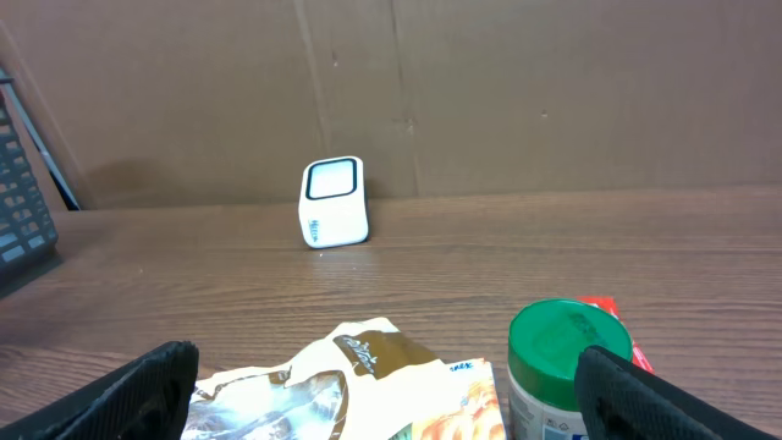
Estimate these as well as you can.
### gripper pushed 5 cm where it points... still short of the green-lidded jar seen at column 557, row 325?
yes

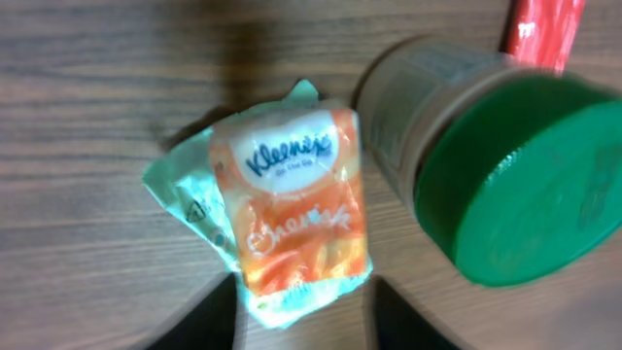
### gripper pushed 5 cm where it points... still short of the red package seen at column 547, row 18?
yes

